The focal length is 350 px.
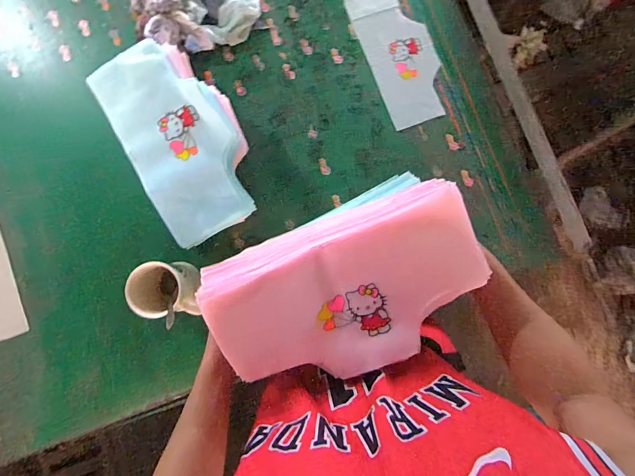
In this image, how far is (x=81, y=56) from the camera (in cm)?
68.9

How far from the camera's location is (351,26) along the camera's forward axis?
69.5 cm

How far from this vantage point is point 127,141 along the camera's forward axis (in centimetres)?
56.0

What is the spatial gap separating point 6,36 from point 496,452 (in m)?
1.05

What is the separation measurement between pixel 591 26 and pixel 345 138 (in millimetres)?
1625

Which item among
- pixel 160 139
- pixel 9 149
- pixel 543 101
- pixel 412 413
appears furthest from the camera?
pixel 543 101

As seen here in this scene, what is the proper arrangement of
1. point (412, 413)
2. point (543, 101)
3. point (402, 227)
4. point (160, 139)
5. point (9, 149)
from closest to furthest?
point (412, 413) → point (402, 227) → point (160, 139) → point (9, 149) → point (543, 101)

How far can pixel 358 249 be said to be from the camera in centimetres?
41.7

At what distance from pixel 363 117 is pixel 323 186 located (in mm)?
158

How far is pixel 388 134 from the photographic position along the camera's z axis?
0.68m

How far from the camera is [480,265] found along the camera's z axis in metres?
0.41

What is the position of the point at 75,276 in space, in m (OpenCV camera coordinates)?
(-0.459, 0.072, 0.661)

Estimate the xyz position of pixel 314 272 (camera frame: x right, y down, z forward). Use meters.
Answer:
(-0.004, 0.041, 0.424)

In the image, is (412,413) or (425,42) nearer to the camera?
(412,413)

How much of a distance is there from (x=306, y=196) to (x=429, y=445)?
467 mm

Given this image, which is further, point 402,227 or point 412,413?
point 402,227

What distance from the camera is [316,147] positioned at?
67.8 cm

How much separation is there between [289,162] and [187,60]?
259 mm

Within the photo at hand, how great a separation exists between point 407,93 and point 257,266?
0.48 metres

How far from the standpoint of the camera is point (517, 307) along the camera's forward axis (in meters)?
0.49

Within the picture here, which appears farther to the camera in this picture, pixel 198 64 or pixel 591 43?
pixel 591 43

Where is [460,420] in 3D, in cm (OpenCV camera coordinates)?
(13.2, 16.9, 32.2)

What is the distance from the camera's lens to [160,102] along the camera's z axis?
565 millimetres
